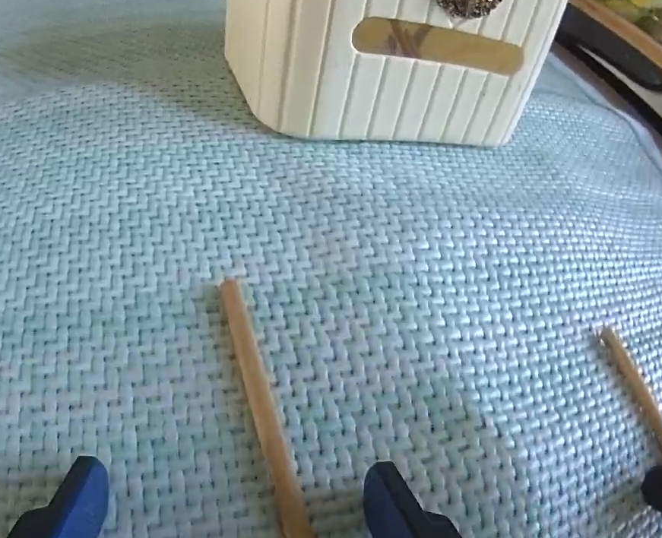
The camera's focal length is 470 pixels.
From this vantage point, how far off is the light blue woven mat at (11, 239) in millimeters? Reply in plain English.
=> Somewhere near 148mm.
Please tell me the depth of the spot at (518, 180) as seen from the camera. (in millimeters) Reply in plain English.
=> Around 246mm.
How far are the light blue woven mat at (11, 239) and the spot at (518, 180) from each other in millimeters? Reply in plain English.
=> My estimate is 248mm.
